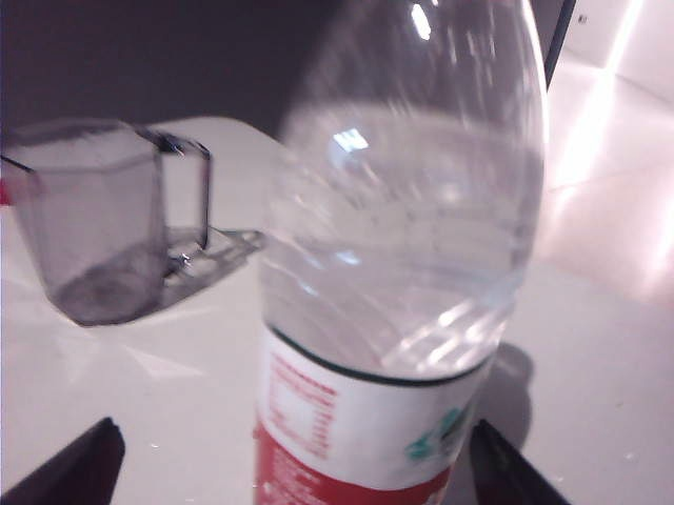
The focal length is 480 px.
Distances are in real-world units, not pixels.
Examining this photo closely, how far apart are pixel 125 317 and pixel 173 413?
0.085 metres

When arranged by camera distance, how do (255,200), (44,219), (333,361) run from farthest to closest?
(255,200), (44,219), (333,361)

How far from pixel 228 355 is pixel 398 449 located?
19.0 centimetres

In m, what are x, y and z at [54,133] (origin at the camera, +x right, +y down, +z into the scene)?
(-0.169, -0.069, 0.282)

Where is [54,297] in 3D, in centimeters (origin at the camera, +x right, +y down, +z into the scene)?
(-16.4, 2.6, 27.3)

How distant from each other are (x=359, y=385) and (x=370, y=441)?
1.7 cm

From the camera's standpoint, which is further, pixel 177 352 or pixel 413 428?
pixel 177 352

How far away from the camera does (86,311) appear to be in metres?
0.283

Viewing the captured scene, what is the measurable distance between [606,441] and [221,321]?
233mm

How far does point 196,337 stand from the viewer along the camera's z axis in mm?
295

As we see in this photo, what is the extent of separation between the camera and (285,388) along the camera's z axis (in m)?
0.115

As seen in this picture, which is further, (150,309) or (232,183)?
(232,183)

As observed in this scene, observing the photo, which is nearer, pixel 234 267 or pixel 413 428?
pixel 413 428

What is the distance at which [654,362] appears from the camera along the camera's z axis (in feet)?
1.043

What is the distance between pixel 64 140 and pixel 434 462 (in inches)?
10.60

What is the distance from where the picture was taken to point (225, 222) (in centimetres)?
42.0

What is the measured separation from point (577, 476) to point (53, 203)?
0.962 feet

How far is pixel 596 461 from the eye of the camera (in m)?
0.248

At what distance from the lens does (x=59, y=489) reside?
0.078 metres

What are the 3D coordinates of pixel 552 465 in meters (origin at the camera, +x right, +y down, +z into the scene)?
(0.105, 0.108, 0.243)

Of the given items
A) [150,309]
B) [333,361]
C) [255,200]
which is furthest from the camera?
[255,200]

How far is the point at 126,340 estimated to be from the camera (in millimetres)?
287

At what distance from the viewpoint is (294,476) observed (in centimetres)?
12.7
